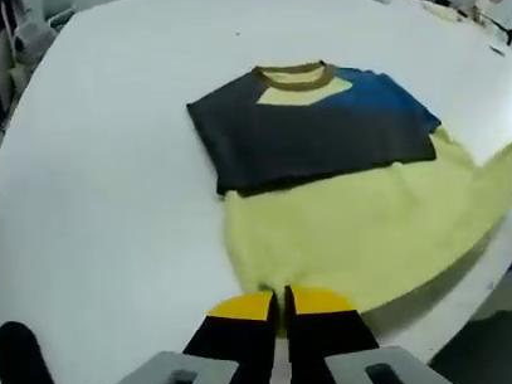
Depth check: is the blue panel near x=385, y=93 in front of the white table near x=122, y=155 from the camera's point of view? Yes or no?
Answer:
no
So how far away from us is the T-shirt near x=372, y=219 in this picture?
Answer:
around 9.7 inches
Tell me the distance between the T-shirt near x=372, y=219 and the white table near x=122, y=155.
Answer:
around 11.1 inches
what is distance of the surface at x=112, y=228 to the camera
Answer:
around 9.2 inches
Of the two, the surface at x=221, y=200 and the surface at x=290, y=58, which one is farther back?
Answer:
the surface at x=290, y=58
What depth does the camera see the surface at x=237, y=211 at?
Answer:
around 9.7 inches
How do the surface at x=252, y=8 and the surface at x=405, y=162 compare, which is closer to the camera?
Answer:
the surface at x=405, y=162
